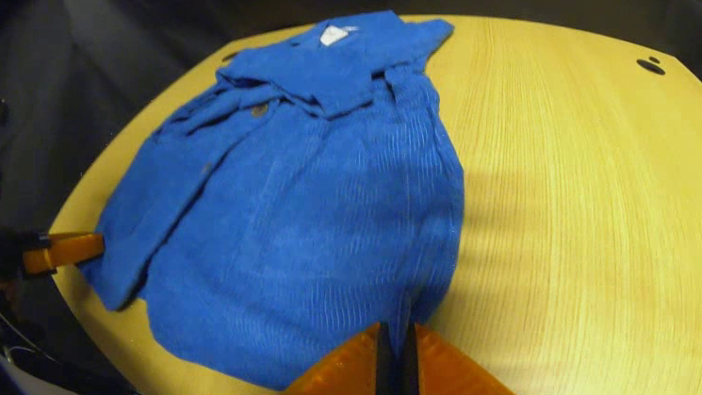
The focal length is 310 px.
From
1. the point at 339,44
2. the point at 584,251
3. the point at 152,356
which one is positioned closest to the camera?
the point at 584,251

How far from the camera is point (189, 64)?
0.83 meters

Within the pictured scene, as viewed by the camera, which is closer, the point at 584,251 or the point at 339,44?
the point at 584,251

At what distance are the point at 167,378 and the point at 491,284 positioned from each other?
26.3 centimetres

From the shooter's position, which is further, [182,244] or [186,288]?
[182,244]

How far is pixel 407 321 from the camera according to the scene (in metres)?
0.15

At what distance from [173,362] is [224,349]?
0.216 ft

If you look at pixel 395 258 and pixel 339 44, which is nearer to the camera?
pixel 395 258

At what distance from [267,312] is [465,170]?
18.8 cm

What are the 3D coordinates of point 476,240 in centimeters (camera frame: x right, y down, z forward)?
(8.2, 3.2, 18.3)

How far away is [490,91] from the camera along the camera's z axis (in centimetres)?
28.2

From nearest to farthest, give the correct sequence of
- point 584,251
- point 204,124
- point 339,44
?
point 584,251 < point 204,124 < point 339,44

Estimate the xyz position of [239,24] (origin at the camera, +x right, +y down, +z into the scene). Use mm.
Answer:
(-326, -545, 664)

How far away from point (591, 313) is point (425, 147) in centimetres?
18.8

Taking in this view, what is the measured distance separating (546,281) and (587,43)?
497 millimetres

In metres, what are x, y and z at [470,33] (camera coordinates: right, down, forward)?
(0.190, -0.318, 0.404)

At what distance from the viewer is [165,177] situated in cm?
31.6

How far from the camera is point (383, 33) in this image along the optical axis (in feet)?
1.44

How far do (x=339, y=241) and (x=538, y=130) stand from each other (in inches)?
8.20

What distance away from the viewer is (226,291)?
195 millimetres

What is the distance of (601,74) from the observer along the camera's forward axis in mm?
266

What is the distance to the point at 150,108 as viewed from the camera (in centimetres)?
56.9

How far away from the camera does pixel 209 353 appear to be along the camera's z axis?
168 mm
